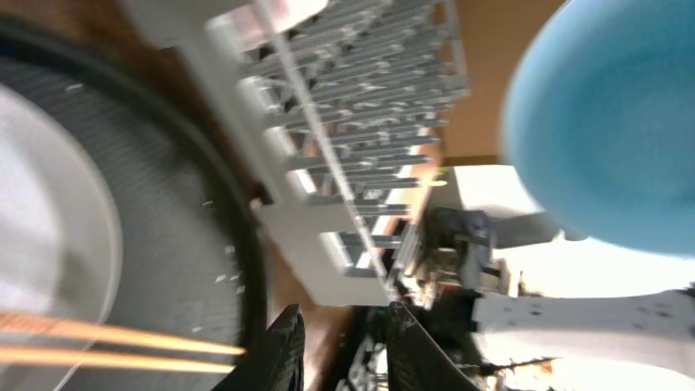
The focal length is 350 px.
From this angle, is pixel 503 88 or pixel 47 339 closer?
pixel 47 339

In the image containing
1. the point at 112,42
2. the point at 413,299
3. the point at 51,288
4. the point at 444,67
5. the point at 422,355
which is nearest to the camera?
the point at 422,355

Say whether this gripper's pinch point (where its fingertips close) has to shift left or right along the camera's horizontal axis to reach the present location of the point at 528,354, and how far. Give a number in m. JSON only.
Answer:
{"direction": "right", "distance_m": 0.198}

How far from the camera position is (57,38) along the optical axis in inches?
7.45

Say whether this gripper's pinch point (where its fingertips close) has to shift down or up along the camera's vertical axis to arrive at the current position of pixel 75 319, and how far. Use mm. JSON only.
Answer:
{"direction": "down", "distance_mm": 37}

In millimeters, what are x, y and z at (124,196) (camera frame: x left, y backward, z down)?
(149, -233, 0)

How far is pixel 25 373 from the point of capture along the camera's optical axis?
18.2 centimetres

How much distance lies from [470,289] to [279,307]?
0.814 feet

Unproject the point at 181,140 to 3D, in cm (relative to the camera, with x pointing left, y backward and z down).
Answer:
(12.5, -26.3, -4.2)

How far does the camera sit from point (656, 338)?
0.310 meters

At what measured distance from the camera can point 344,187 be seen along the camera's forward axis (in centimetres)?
28.3

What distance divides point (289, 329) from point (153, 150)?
225 mm

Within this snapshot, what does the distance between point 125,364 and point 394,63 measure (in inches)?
19.14

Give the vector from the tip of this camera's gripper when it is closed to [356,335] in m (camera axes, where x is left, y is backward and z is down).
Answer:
(-0.012, -0.381, 0.154)

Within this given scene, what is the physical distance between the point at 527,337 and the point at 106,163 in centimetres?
41.4

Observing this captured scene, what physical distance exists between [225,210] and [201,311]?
0.273 feet

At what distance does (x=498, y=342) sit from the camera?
0.390 metres

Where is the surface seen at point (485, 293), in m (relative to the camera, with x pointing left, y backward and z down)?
(-0.172, -0.438, 0.122)

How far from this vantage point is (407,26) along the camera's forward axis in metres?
0.473

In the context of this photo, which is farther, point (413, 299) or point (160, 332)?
point (413, 299)

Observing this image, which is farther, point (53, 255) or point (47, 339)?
point (53, 255)

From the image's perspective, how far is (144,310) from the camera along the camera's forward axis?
24.3 centimetres

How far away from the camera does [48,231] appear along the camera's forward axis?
195 mm

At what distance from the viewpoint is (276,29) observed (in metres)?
0.218

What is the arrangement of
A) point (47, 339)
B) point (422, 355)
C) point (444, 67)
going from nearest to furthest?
point (422, 355), point (47, 339), point (444, 67)

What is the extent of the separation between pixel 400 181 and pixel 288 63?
0.268 m

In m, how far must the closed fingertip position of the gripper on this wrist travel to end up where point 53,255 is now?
0.194
